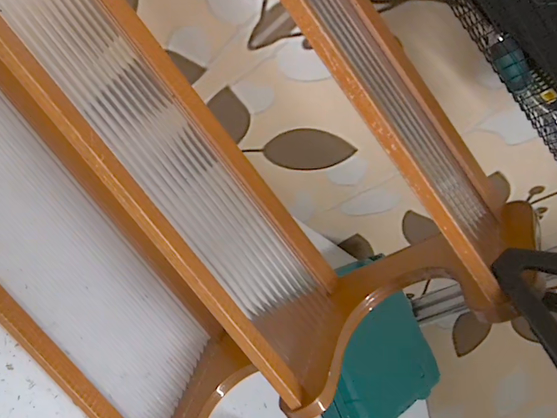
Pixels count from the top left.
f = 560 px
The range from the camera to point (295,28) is 64.8 centimeters.
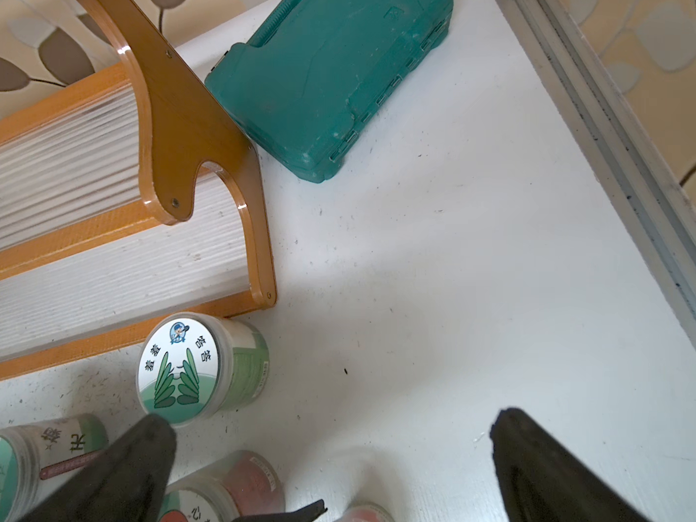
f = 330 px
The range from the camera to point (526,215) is 32.4 centimeters.
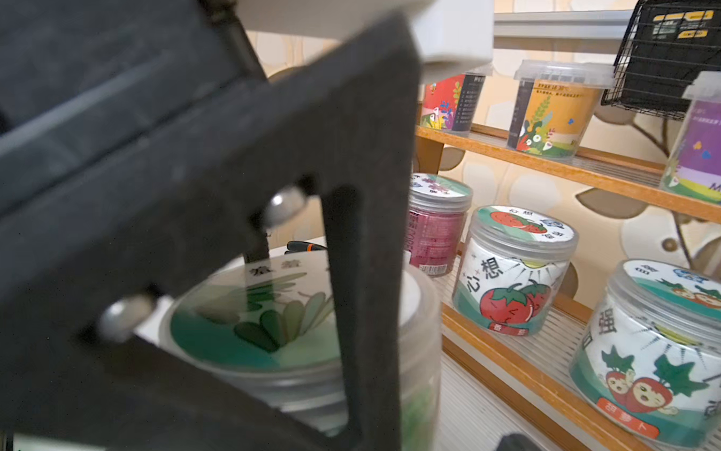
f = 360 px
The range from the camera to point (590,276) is 57.7 centimeters.
